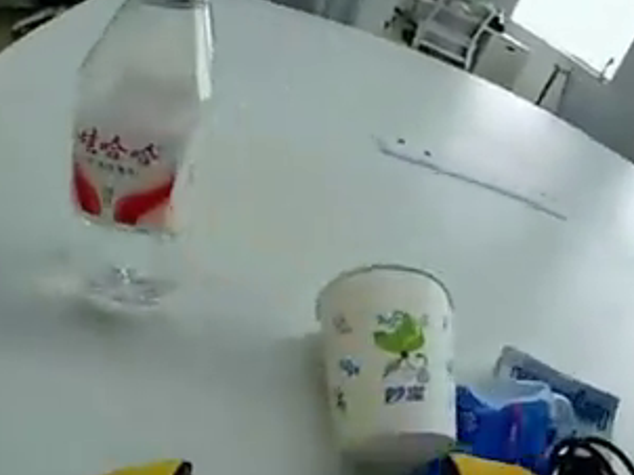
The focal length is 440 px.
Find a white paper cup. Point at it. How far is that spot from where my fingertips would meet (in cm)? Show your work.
Where the fingertips would meet: at (309, 441), depth ≈ 12.4 cm
White paper cup: at (385, 316), depth ≈ 19.3 cm
Ahead = object depth − fingertip depth = 19.3 − 12.4 = 6.9 cm
Right of the fingertips ≈ 3.2 cm
Down from the fingertips ≈ -3.0 cm
Distance = √(ahead² + right² + down²) = √(6.9² + 3.2² + (-3.0)²) = 8.2 cm
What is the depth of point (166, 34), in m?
0.129
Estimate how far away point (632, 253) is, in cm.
55.2
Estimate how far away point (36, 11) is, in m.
2.047
